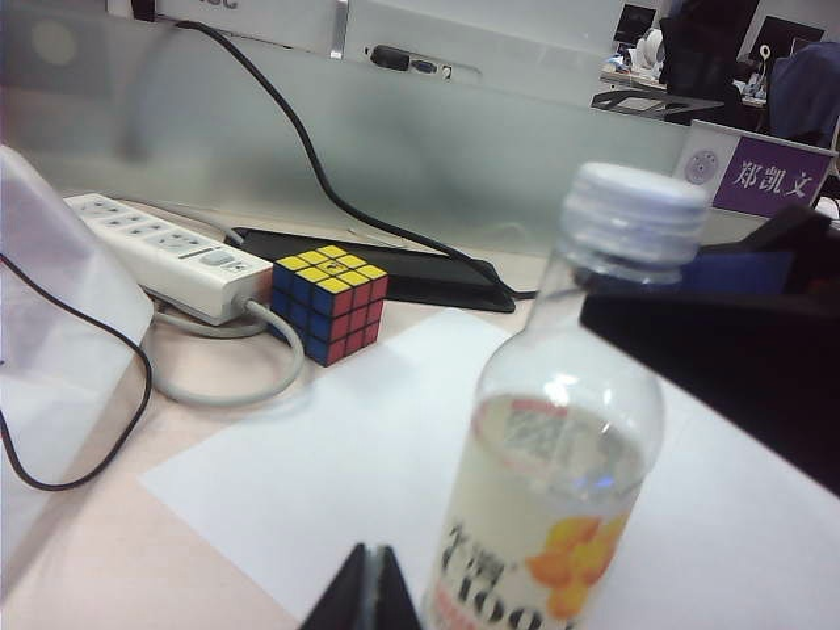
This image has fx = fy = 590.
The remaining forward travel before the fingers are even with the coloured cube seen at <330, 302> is 275 mm.
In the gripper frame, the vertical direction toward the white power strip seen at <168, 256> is down.
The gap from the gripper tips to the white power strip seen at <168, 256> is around 368 mm.
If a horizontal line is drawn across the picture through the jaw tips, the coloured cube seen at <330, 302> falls above it.
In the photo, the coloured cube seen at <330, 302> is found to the left of the gripper.
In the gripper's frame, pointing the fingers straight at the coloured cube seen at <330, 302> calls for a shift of 59 mm left and 99 mm down.
